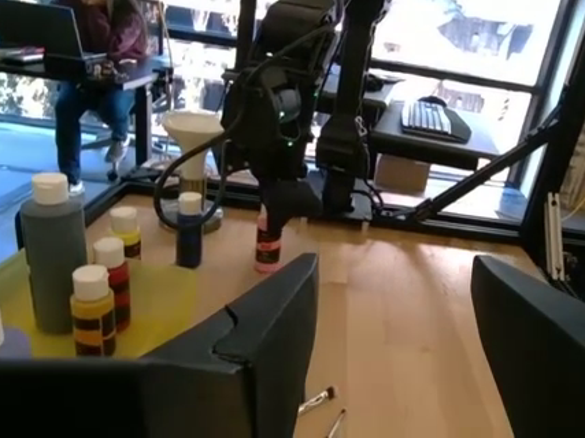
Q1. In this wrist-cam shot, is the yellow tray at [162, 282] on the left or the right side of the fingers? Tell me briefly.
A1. Left.

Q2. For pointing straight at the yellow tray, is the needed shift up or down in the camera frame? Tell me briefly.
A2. Looks like down.

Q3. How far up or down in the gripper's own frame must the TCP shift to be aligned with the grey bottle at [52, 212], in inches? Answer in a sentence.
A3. Move 3.7 inches down.

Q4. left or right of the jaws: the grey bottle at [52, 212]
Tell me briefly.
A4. The grey bottle? left.

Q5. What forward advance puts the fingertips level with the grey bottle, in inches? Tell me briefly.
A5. About 10.7 inches.

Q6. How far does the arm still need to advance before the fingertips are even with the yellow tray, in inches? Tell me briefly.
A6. Close to 12.5 inches.

